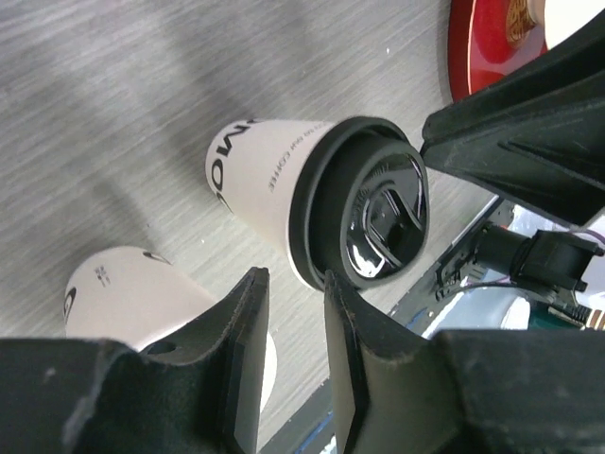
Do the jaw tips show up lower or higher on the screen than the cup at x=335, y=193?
lower
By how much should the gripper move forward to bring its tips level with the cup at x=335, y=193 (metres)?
around 0.027 m
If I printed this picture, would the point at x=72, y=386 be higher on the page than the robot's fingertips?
no
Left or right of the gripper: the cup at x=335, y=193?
right
